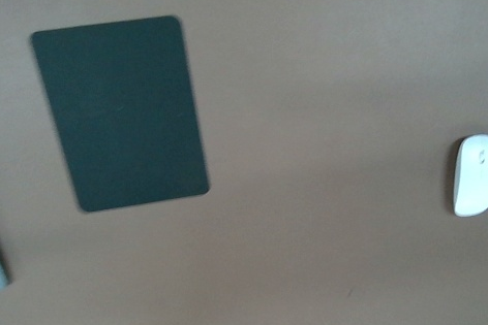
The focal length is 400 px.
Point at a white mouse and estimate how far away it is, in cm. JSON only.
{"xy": [477, 165], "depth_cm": 52.6}
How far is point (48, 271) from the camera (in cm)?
51.3
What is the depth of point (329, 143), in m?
0.51
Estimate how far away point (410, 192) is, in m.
0.55
